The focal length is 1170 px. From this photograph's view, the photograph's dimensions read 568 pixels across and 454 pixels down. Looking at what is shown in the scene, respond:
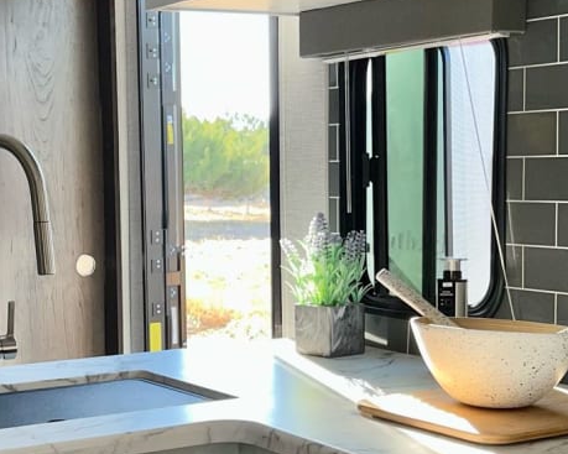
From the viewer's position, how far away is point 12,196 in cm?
401

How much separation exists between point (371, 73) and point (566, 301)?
0.78 metres

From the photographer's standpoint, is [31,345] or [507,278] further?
[31,345]

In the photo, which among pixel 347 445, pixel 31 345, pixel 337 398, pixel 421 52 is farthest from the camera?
pixel 31 345

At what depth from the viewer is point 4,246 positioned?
13.1 ft

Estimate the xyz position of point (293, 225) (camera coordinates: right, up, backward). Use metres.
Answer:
(0.02, 0.00, -3.03)

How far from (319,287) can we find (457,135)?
0.45 meters

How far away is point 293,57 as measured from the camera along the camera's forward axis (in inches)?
117

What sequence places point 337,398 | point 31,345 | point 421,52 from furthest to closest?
1. point 31,345
2. point 421,52
3. point 337,398

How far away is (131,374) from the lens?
244 cm

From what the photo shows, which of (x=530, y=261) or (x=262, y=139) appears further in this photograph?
(x=262, y=139)

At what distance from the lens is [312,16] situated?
2.76 m

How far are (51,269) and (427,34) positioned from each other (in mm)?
923

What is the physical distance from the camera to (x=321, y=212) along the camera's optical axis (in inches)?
114

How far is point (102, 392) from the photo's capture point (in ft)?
7.61

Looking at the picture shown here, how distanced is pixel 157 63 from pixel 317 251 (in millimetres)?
1687

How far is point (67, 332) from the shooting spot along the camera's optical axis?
4166mm

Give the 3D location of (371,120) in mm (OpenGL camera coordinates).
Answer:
(206, 250, -2786)

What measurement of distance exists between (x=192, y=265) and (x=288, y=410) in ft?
7.39

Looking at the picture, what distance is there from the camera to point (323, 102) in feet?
9.52

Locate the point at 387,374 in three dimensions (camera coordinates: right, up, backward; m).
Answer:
(0.21, -0.30, -2.42)

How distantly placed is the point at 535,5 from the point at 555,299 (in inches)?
22.6
